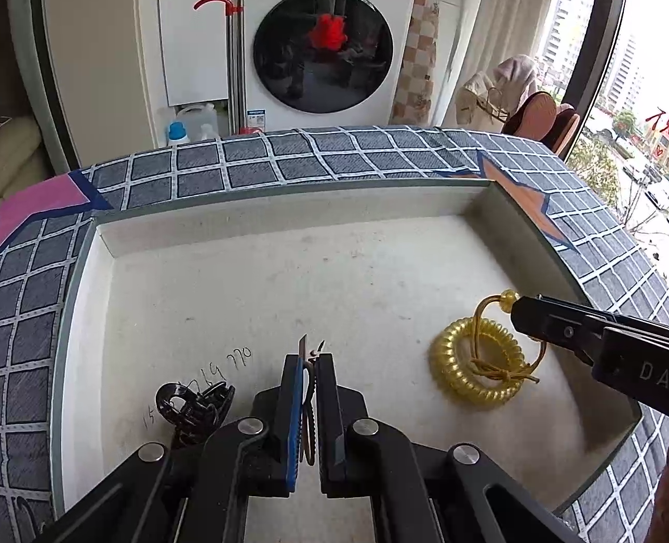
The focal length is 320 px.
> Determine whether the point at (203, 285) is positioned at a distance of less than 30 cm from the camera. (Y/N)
Y
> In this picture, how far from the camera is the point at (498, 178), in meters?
~0.306 m
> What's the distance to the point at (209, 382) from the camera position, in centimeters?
~13.4 cm
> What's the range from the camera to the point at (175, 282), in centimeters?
~16.7 cm
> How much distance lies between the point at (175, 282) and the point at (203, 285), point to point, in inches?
~0.7 in
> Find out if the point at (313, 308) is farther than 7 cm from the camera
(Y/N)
Y
